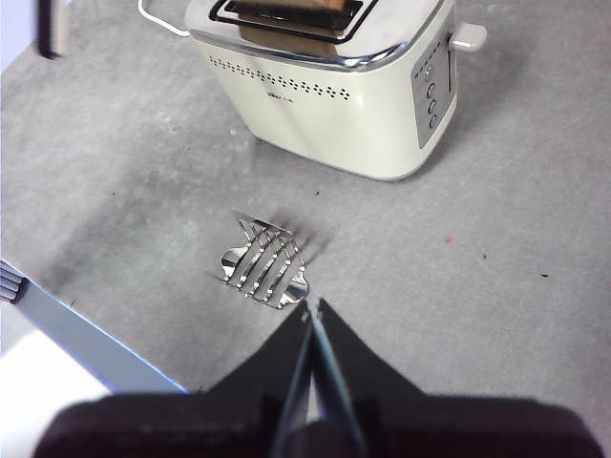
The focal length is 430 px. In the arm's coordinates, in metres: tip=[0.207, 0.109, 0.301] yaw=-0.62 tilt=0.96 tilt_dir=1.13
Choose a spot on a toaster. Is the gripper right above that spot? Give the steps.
Toaster: pixel (344, 95)
Spot straight below the gripper: (392, 445)
Gap right in the picture ≈ -0.007 m
Gap up in the picture ≈ 0.249 m
Picture right, in the arm's axes = (cos(yaw), sin(yaw)) = (cos(-0.62), sin(-0.62)) = (0.814, -0.581)
Picture up, in the arm's axes = (-sin(yaw), cos(yaw)) = (0.581, 0.814)
Move = gap right × picture right + gap up × picture up = -0.007 × (0.814, -0.581) + 0.249 × (0.581, 0.814) = (0.139, 0.207) m
Target = tip + move = (0.207, 0.109) + (0.139, 0.207) = (0.346, 0.316) m
Length of the move = √(0.139² + 0.207²) = 0.249 m
Lined up (within 0.02 m)? 0.249 ≥ 0.02, so no
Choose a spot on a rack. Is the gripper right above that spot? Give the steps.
Rack: pixel (265, 262)
Spot straight below the gripper: (392, 445)
Gap right in the picture ≈ -0.123 m
Gap up in the picture ≈ 0.180 m
Picture right, in the arm's axes = (cos(yaw), sin(yaw)) = (cos(-0.62), sin(-0.62)) = (0.814, -0.581)
Picture up, in the arm's axes = (-sin(yaw), cos(yaw)) = (0.581, 0.814)
Move = gap right × picture right + gap up × picture up = -0.123 × (0.814, -0.581) + 0.180 × (0.581, 0.814) = (0.004, 0.218) m
Target = tip + move = (0.207, 0.109) + (0.004, 0.218) = (0.211, 0.327) m
Length of the move = √(0.004² + 0.218²) = 0.218 m
Lined up (within 0.02 m)? 0.218 ≥ 0.02, so no
